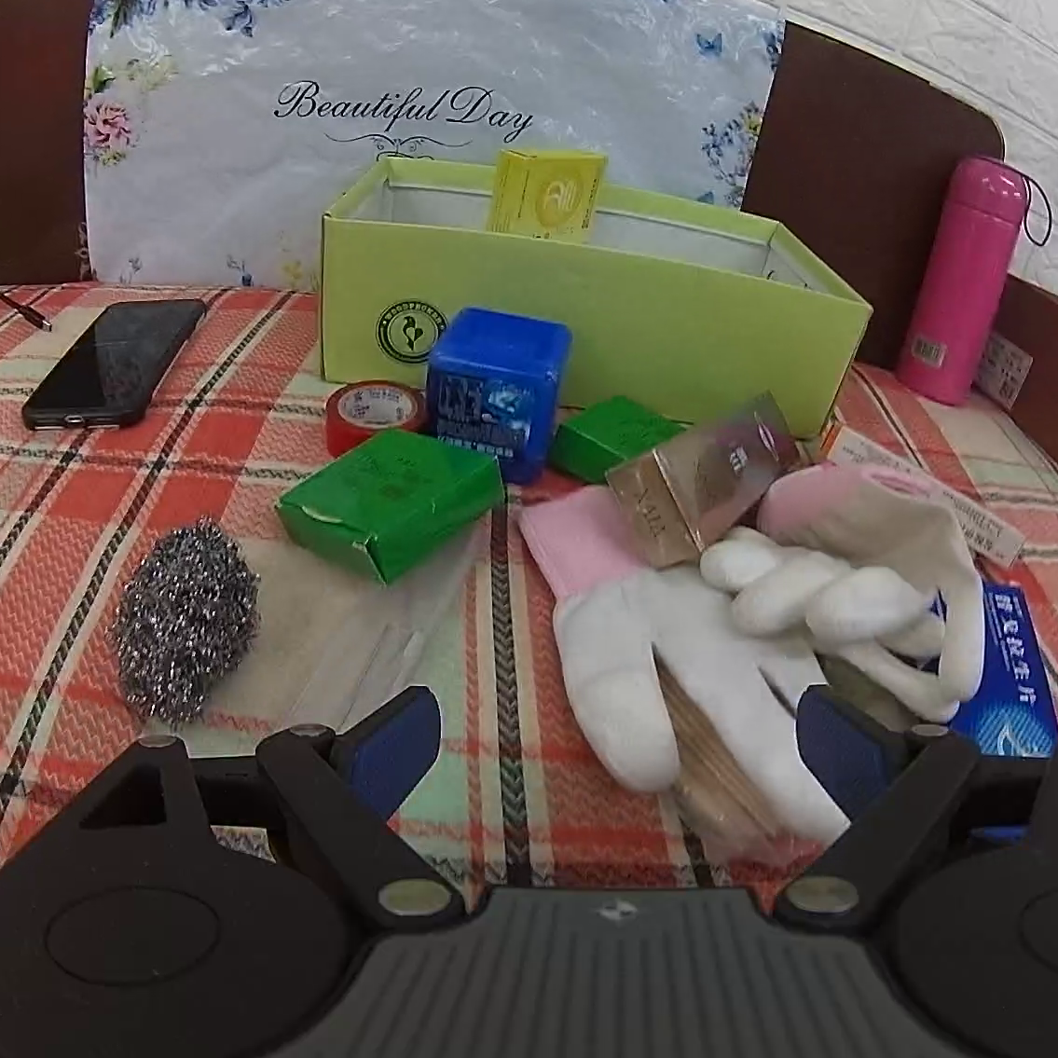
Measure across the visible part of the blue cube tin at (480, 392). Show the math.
Real span ≈ 5.5 cm
Endpoints: (425, 383), (557, 406)
Span in pixels = √((557 − 425)² + (406 − 383)²) = 134 px
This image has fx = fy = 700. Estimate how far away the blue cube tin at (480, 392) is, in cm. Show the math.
Depth = focal length × real span ÷ span in pixels = 700 × 5.5 ÷ 134 = 28.7 cm
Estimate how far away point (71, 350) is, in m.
0.29
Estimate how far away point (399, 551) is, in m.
0.22
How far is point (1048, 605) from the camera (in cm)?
32.9
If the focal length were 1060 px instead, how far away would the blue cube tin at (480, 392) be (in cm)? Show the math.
Depth = focal length × real span ÷ span in pixels = 1060 × 5.5 ÷ 134 = 43.5 cm
